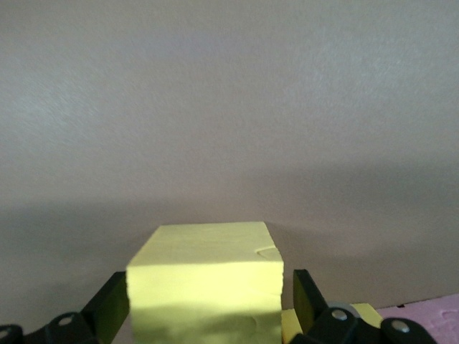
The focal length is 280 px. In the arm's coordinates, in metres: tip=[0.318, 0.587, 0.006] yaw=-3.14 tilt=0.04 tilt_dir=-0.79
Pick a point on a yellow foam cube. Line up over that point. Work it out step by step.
Yellow foam cube: at (205, 284)
Where the gripper would land: (212, 274)
Error right in the image ≈ 0.001 m
Error up in the image ≈ 0.019 m (measured in the arm's xy plane; from this camera angle, the point appears below the landing spot)
Image right, in the arm's axes = (cos(yaw), sin(yaw)) = (cos(-3.14), sin(-3.14)) = (-1.000, -0.002)
Image up, in the arm's axes = (-sin(yaw), cos(yaw)) = (0.002, -1.000)
Move = error right × image right + error up × image up = 0.001 × (-1.000, -0.002) + 0.019 × (0.002, -1.000) = (-0.001, -0.019) m
New position = tip + move = (0.318, 0.587) + (-0.001, -0.019) = (0.317, 0.568) m
Distance to move = √((-0.001)² + (-0.019)²) = 0.019 m
Lined up already (within 0.02 m)? 0.019 < 0.02, so yes
